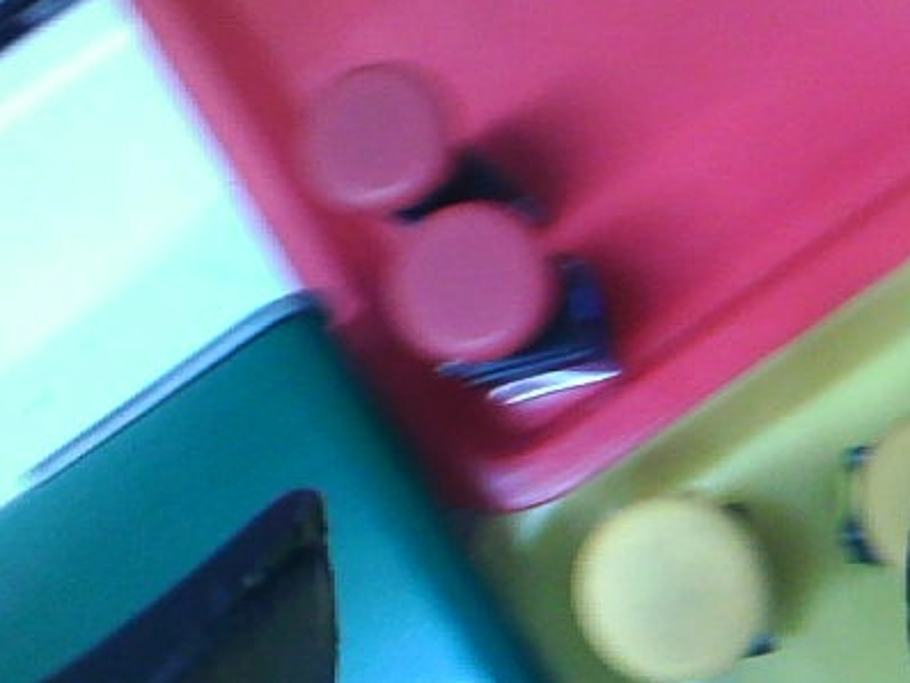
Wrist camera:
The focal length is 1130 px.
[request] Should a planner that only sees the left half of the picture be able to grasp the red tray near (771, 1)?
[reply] no
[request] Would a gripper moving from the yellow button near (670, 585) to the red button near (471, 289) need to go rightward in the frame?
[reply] no
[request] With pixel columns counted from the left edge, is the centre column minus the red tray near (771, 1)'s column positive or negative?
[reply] negative
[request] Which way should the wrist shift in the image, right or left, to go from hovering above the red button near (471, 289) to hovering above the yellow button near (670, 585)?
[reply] right
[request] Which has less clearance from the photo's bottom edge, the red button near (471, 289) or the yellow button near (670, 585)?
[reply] the yellow button
